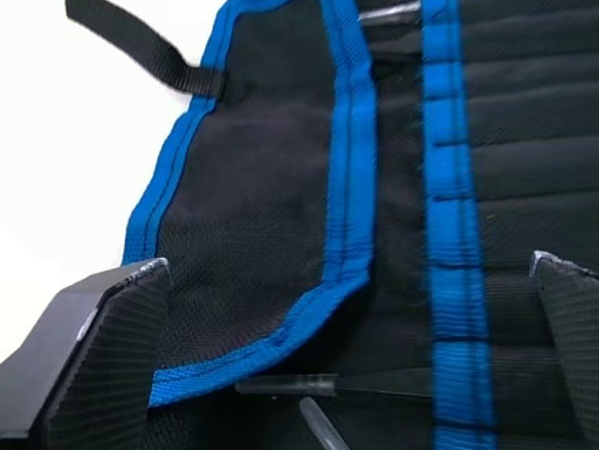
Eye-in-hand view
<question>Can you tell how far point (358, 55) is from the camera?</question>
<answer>~6.6 inches.</answer>
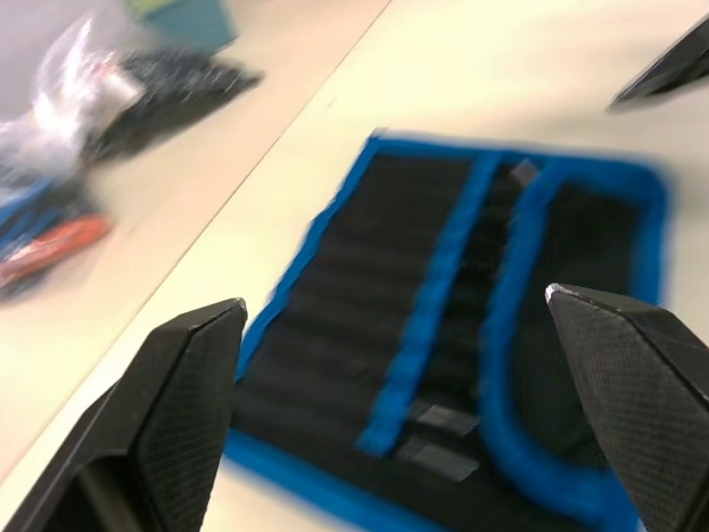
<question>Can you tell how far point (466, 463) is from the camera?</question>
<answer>~6.3 inches.</answer>
